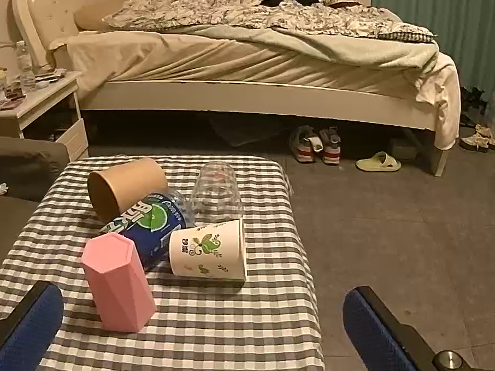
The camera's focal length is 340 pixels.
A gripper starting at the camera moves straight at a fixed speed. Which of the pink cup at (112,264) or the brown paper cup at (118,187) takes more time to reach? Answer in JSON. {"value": "the brown paper cup"}
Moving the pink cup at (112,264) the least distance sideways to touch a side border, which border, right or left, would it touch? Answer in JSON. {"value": "left"}
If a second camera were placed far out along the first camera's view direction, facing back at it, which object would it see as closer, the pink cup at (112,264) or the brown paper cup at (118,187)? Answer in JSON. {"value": "the brown paper cup"}
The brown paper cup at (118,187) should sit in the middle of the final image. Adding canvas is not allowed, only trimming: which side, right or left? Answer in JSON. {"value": "right"}
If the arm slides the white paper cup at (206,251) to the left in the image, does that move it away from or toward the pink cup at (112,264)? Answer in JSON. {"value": "toward"}
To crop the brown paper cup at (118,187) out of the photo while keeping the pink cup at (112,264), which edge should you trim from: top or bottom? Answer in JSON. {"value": "top"}
